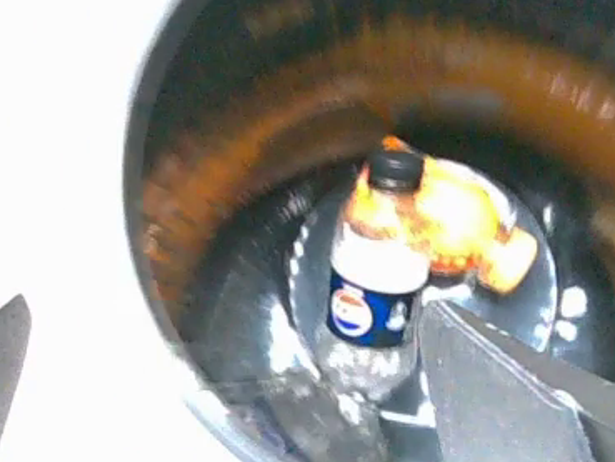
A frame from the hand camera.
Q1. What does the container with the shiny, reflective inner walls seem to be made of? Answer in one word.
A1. Metal

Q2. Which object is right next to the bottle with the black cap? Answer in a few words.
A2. A bright orange-yellow object

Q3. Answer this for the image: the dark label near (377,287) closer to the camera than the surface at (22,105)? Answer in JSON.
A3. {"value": true}

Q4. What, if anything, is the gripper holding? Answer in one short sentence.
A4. The gripper isn't holding anything.

